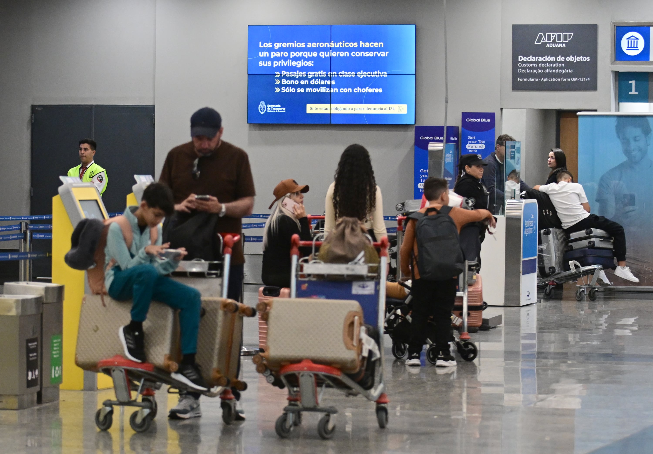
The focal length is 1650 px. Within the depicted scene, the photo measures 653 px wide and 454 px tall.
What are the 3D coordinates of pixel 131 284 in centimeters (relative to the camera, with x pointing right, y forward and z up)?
(-95, 809, -28)

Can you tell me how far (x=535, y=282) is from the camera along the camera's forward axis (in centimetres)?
2021

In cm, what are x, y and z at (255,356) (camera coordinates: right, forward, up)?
(-35, 808, -63)

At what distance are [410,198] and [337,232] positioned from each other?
17343mm

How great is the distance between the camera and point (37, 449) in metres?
7.81

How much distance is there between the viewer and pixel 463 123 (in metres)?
25.5

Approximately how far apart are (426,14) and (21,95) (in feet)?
23.1

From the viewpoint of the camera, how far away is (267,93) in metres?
26.2

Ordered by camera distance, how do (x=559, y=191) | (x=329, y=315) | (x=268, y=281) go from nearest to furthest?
(x=329, y=315), (x=268, y=281), (x=559, y=191)

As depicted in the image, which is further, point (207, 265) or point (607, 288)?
point (607, 288)

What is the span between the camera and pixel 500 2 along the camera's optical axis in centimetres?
2550

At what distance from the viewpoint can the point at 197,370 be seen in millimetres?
8268

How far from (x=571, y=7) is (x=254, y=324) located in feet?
36.1

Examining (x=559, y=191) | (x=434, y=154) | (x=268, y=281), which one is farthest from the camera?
(x=434, y=154)

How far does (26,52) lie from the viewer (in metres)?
27.7

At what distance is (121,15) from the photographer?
27.3 metres

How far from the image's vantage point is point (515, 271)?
19.3 meters

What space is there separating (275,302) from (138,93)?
1921cm

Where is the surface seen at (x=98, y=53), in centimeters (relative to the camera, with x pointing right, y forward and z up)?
(-377, 2737, 286)

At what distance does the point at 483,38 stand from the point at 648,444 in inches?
704

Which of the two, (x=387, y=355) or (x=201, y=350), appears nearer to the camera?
(x=201, y=350)

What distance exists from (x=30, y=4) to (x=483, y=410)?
1968cm

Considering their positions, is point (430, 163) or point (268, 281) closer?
point (268, 281)
